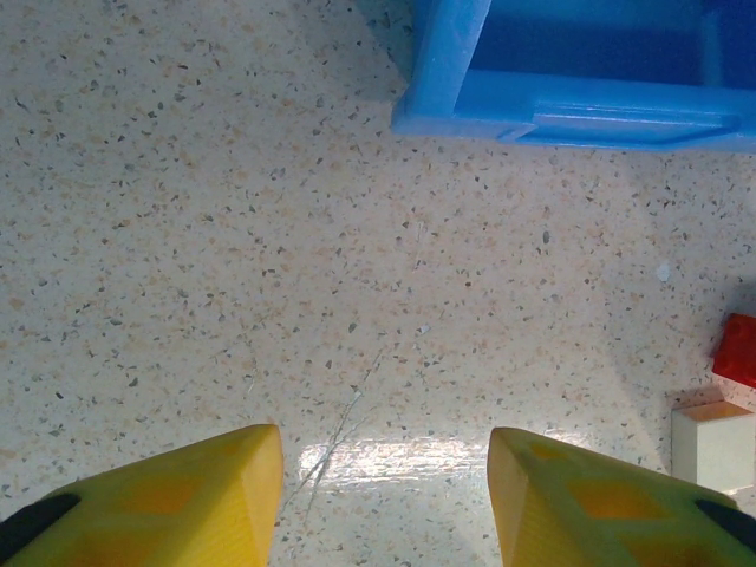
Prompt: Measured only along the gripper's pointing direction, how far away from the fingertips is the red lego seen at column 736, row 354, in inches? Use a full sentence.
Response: Looking down the gripper's axis, the fingertips are behind the red lego seen at column 736, row 354 by 4.4 in.

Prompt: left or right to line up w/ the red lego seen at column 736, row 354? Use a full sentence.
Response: In this image, the red lego seen at column 736, row 354 sits on the gripper's right.

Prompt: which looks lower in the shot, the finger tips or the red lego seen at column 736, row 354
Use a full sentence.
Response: The finger tips are lower in the shot.

